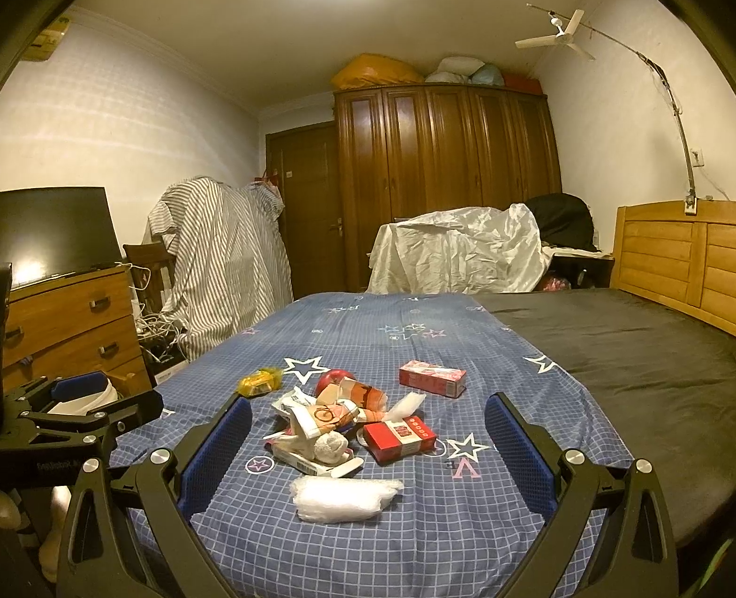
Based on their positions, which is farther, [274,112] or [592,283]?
[274,112]

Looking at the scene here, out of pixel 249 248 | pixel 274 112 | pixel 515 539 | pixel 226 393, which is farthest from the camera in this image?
pixel 274 112

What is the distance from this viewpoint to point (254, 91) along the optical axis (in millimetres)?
2138

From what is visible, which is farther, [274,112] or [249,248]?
[274,112]

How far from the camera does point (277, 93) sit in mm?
2293

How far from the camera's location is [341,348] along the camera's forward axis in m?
0.715

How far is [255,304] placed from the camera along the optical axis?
70.61 inches

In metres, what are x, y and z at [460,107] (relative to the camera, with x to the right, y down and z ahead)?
(0.761, -1.595, 1.926)

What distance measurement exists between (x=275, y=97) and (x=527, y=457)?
3301 mm

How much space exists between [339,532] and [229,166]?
2.722 metres

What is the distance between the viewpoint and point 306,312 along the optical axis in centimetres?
108.9

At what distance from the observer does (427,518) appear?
0.701ft

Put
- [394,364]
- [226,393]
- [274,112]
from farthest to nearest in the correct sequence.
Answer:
[274,112], [394,364], [226,393]

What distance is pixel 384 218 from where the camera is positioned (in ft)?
7.141

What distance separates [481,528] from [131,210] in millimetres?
1943

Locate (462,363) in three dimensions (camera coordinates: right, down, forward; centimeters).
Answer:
(20.3, 13.7, 58.5)

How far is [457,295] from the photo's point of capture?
1.310 m

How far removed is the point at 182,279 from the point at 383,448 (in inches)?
58.47

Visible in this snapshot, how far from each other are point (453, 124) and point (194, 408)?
2450 millimetres

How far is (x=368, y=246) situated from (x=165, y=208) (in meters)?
1.510

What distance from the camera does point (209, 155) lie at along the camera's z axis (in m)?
1.894

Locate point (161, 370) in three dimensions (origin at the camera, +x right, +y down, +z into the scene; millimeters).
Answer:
(-926, 308, 1022)

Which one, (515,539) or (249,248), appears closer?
(515,539)
